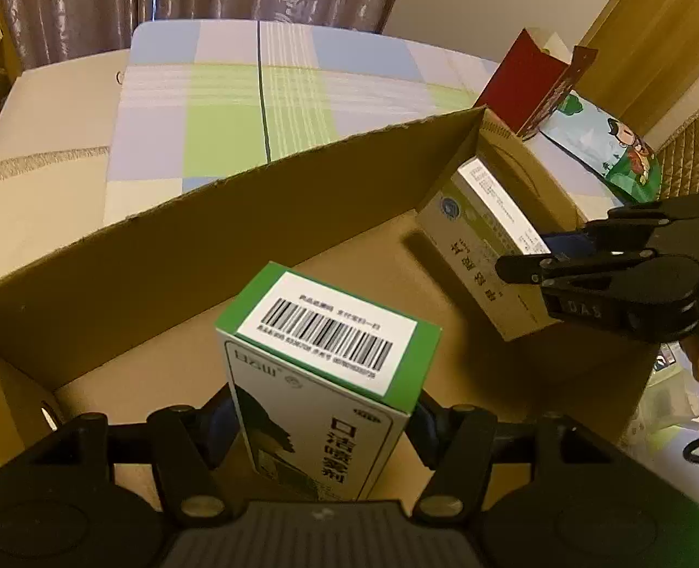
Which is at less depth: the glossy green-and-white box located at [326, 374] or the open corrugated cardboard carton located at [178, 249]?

the glossy green-and-white box

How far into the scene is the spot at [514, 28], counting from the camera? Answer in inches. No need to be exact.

30 in

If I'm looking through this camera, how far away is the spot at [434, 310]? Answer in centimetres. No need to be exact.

33 cm

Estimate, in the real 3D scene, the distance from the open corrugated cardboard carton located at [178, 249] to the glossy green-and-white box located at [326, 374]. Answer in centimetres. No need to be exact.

12 cm

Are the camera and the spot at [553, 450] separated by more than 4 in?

no

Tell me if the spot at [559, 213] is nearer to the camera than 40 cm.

yes

